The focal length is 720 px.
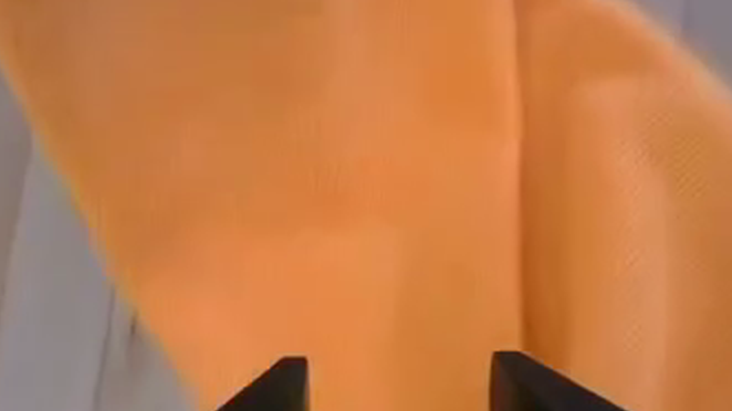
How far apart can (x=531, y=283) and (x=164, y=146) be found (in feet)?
0.357

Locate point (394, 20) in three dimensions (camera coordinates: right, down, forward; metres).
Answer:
(0.007, -0.047, 0.188)

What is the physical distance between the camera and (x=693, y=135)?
20.6 cm

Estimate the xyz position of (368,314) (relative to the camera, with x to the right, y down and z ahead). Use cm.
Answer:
(0.0, 3.1, 19.9)

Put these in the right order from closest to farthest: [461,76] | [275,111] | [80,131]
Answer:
[80,131], [275,111], [461,76]

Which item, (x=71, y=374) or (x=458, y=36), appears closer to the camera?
(x=458, y=36)

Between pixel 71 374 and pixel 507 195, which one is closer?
pixel 507 195

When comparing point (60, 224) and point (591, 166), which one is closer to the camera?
point (591, 166)

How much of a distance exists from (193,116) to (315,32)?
36mm

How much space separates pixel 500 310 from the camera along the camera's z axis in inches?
8.02

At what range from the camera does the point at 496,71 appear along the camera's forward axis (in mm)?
206

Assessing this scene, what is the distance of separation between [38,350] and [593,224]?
189mm

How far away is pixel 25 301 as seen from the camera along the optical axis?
24.9 cm

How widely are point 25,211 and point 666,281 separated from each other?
0.708 ft

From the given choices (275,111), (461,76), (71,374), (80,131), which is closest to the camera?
(80,131)

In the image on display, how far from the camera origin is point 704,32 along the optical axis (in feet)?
0.729

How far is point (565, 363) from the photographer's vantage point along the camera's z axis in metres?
0.198

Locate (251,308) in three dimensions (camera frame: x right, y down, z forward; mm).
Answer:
(-31, 28, 192)

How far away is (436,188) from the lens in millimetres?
203

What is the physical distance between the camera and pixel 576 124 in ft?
0.695

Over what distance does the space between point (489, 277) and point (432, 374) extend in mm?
32

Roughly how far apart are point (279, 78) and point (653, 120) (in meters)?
0.106

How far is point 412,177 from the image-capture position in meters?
0.201
